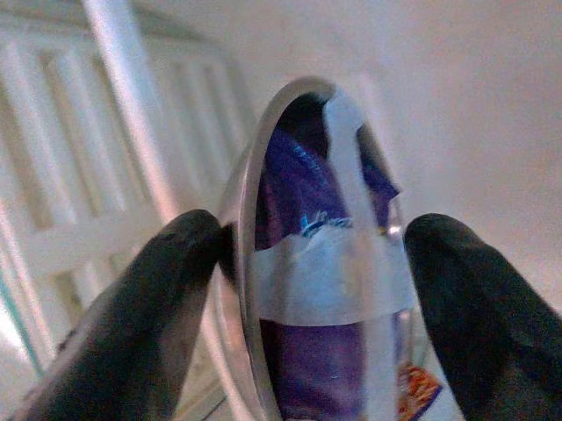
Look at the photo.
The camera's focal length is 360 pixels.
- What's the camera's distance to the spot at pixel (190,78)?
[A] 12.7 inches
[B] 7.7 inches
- A
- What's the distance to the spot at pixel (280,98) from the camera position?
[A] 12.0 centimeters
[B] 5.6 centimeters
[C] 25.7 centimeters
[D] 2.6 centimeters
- A
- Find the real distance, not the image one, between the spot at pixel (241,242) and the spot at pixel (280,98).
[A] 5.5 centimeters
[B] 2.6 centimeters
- A
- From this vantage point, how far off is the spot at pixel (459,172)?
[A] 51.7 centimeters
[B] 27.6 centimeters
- B
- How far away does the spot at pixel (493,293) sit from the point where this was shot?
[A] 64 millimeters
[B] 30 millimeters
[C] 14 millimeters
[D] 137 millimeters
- A
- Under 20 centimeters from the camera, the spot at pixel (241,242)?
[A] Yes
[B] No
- A
